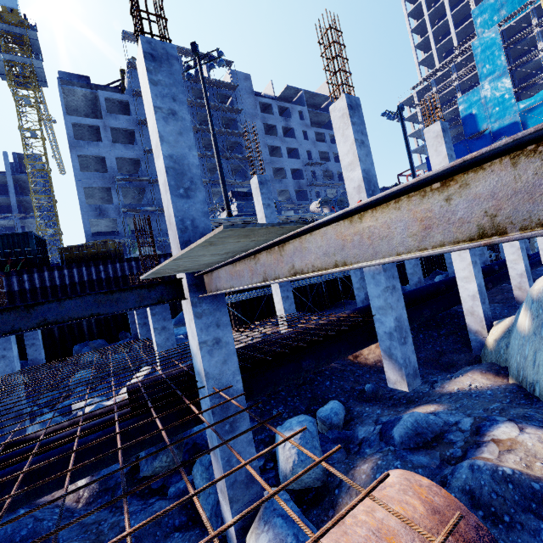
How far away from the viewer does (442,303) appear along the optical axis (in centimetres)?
1215

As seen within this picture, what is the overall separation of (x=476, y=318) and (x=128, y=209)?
35522mm

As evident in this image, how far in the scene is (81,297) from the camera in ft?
12.8

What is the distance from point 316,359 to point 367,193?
16.1ft

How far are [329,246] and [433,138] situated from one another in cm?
1095

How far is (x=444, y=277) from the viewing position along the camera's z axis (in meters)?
20.7

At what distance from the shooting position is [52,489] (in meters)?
4.79

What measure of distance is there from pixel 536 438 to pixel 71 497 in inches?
363

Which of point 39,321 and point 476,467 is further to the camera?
point 476,467

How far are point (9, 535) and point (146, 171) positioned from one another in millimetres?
38328

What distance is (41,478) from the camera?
4.71 m

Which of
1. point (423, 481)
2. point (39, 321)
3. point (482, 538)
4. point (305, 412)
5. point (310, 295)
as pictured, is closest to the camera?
point (482, 538)

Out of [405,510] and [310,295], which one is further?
[310,295]

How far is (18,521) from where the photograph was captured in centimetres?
512

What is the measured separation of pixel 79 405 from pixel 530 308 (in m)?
14.7

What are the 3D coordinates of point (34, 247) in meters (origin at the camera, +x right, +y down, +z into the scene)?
(-15.59, -1.59, 17.84)

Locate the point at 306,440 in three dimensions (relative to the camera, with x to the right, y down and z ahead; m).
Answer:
(0.73, 3.52, 5.64)

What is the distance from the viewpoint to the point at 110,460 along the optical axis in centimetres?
525

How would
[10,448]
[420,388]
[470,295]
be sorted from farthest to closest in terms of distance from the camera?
[470,295]
[420,388]
[10,448]

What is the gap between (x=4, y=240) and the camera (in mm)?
17297

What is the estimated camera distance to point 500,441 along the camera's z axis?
456 centimetres

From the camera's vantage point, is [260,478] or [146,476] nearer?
[260,478]

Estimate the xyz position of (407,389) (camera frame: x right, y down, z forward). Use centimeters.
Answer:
(351, 303, 700)
